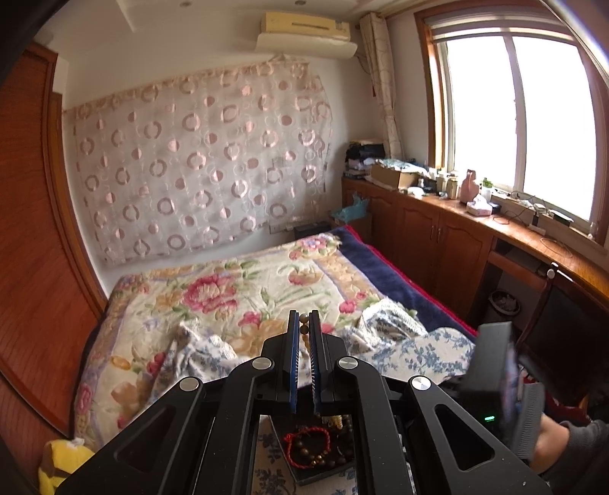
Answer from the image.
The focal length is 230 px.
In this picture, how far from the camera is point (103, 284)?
5.2 ft
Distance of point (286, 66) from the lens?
4.8 ft
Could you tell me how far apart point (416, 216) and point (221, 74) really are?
6.0 ft
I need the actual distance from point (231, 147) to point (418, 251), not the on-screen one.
5.3 ft
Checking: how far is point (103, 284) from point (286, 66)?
8.3 ft
